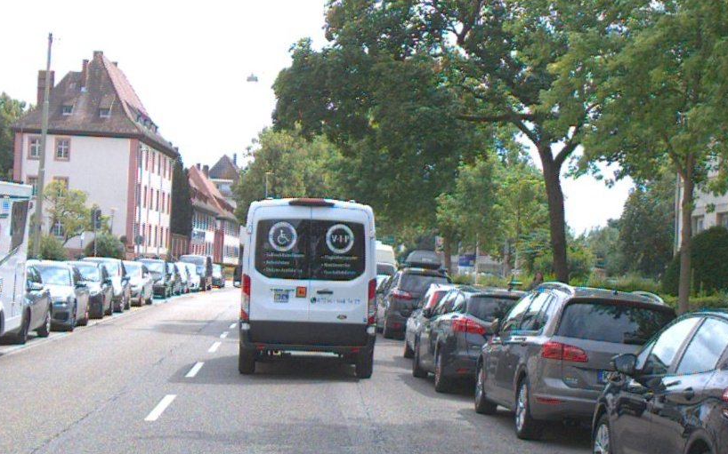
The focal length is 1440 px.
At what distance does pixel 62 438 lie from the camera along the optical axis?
1298cm

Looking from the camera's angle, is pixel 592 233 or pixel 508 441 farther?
pixel 592 233

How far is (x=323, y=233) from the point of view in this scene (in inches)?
793

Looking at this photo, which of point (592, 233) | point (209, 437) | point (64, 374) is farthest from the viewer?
point (592, 233)

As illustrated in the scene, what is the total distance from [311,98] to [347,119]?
8.86 feet

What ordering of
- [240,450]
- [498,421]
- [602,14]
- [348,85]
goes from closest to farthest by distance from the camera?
[240,450] → [498,421] → [602,14] → [348,85]

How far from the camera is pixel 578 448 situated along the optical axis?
14182 mm

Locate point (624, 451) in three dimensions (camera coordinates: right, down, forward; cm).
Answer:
(196, 162, 1082)

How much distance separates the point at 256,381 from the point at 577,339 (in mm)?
6392

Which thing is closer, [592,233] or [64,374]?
[64,374]

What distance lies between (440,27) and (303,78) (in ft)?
13.2

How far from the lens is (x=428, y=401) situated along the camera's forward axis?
18.2m

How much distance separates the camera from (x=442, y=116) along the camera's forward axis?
35535mm

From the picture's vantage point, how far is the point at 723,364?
898 centimetres

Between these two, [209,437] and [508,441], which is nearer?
[209,437]

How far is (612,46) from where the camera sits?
27255 millimetres

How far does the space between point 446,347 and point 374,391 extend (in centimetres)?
194

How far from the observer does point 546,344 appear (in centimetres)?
1445

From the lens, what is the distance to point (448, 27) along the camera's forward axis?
38.3 m

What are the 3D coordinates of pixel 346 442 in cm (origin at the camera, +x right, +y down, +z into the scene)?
(-16, 186, 1286)

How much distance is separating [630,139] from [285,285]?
9.06 metres

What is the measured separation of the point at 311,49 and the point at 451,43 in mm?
5336

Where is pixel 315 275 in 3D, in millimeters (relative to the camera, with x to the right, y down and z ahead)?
(-686, 659, 20076)
